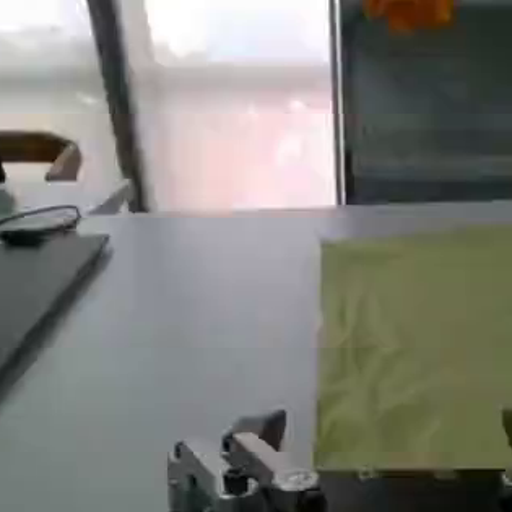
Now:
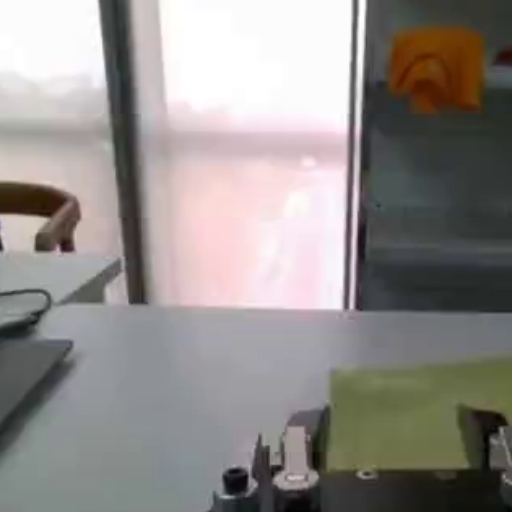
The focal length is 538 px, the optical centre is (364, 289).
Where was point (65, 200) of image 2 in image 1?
[66, 145]
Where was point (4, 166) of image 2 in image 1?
[1, 116]
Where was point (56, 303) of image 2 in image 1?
[84, 214]
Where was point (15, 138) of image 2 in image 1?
[8, 87]
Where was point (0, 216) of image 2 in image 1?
[5, 165]
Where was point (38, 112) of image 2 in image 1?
[27, 59]
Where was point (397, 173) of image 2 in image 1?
[380, 97]
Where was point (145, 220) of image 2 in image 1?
[142, 160]
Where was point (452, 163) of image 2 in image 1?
[433, 84]
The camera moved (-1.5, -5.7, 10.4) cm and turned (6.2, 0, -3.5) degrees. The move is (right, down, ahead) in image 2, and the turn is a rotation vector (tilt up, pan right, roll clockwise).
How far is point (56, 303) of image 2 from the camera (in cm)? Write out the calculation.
Same point in image 1: (84, 214)
Lens distortion: small
Corrected for the turn = (84, 214) rotated by (-6.2, 0, 3.5) degrees = (90, 256)
Disparity in y = 256 - 303 = -47 px
Pixels from centre = 256 - 289 = -33 px
Depth = (focal length × move down - pixels from centre × move ahead) / disparity = (538 × (-5.7) - (-33) × 10.4) / (-47) = (-3066.6 - (-343.2)) / (-47) = -2723.4 / (-47) = 57.9 cm
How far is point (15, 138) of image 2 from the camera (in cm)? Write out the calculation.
Same point in image 1: (8, 87)
Lens distortion: small
Corrected for the turn = (8, 87) rotated by (-6.2, 0, 3.5) degrees = (31, 131)
Disparity in x = 31 - 15 = 16 px
Pixels from centre = 31 - 364 = -333 px
Depth = (focal length × move right - pixels from centre × move ahead) / disparity = (538 × (-1.5) - (-333) × 10.4) / 16 = (-807 - (-3463.2)) / 16 = 2656.2 / 16 = 166.0 cm
